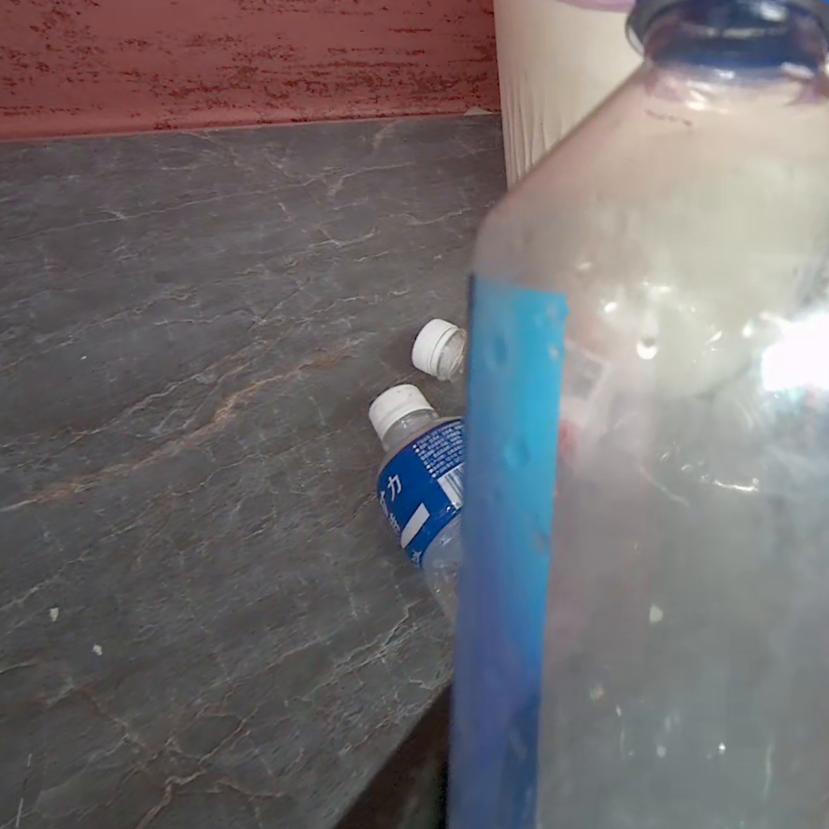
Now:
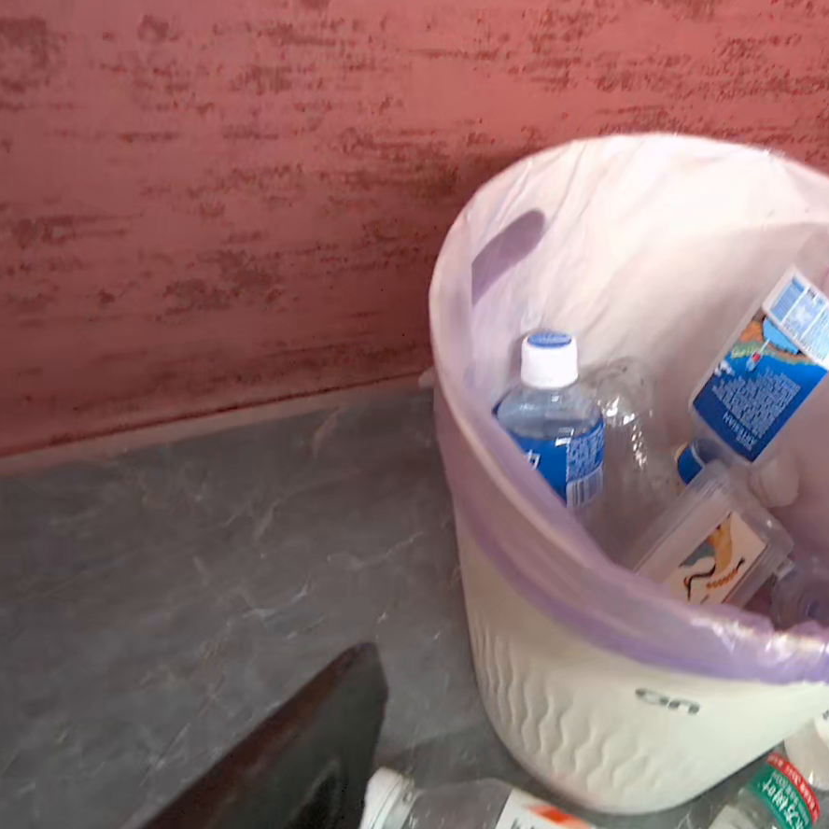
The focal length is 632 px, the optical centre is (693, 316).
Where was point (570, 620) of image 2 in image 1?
out of view
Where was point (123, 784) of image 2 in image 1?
[235, 330]
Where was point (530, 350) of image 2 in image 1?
out of view
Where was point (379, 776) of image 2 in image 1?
[439, 321]
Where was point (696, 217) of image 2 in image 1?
out of view
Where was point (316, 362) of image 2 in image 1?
[374, 80]
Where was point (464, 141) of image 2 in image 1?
out of view
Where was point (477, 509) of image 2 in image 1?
out of view
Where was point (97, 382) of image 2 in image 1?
[191, 65]
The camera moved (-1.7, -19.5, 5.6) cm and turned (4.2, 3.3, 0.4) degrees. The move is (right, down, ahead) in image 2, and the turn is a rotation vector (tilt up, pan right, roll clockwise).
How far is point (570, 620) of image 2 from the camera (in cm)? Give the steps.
Match in image 1: out of view, so can't triangulate
Estimated depth: about 19.8 cm
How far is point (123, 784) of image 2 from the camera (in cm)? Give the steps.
Match in image 1: (235, 330)
Lens distortion: small, but non-square pixels can throw off triangulation
Estimated depth: about 33.8 cm
